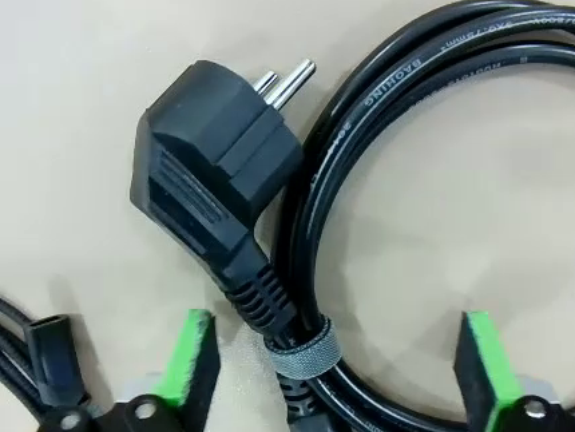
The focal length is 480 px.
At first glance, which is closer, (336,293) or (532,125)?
(532,125)

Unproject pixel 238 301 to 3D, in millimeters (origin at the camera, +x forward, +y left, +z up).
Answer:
(119, 12, -21)

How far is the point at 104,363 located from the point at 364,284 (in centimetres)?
10.0

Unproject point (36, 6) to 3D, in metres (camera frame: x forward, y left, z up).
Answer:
(0.131, 0.081, 0.068)

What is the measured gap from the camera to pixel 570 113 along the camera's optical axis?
0.382 ft

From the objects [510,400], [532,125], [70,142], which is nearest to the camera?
[510,400]

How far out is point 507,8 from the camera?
106 millimetres

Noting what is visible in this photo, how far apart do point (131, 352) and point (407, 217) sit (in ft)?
0.34

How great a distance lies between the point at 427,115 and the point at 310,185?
37 millimetres

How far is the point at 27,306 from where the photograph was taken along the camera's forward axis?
0.534ft

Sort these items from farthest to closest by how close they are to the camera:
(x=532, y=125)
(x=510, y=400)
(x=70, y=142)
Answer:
(x=70, y=142) > (x=532, y=125) > (x=510, y=400)

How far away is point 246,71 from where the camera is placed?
0.419ft

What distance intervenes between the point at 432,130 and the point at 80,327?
13.5 cm

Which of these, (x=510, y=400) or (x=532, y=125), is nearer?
(x=510, y=400)

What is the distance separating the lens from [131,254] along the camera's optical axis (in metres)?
0.15

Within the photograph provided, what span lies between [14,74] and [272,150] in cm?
10.0

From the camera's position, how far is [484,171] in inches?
4.93

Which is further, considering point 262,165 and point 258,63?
point 258,63

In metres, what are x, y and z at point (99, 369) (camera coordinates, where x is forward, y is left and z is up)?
(0.165, 0.071, -0.057)

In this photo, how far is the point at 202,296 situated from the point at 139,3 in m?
0.09

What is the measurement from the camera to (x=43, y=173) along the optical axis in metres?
0.15

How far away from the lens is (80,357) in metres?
0.17

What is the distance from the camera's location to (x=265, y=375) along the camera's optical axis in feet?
0.51
